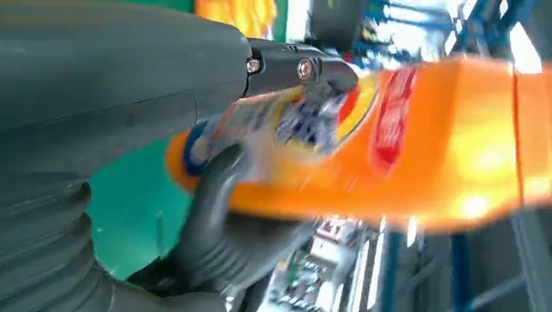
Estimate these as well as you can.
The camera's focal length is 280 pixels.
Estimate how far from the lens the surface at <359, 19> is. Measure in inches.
38.0 in
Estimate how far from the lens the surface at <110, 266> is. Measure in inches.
15.1 in
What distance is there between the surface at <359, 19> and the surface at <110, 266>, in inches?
39.4 in
